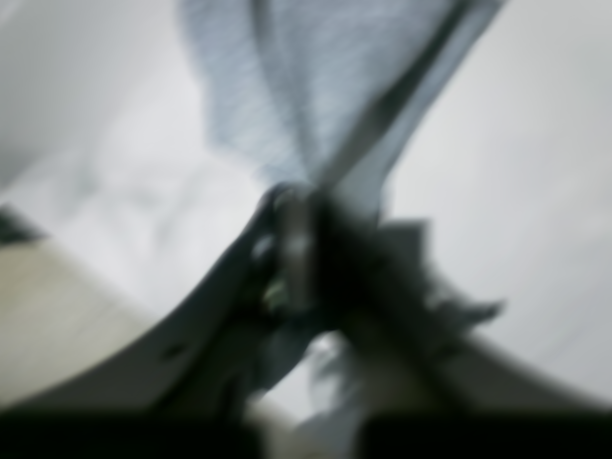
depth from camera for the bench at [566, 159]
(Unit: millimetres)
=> 239 millimetres.
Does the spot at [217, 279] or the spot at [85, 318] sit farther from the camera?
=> The spot at [85, 318].
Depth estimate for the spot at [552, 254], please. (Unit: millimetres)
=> 253 millimetres.
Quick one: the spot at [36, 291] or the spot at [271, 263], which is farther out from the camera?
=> The spot at [36, 291].
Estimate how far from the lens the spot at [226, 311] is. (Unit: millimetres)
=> 69 millimetres.
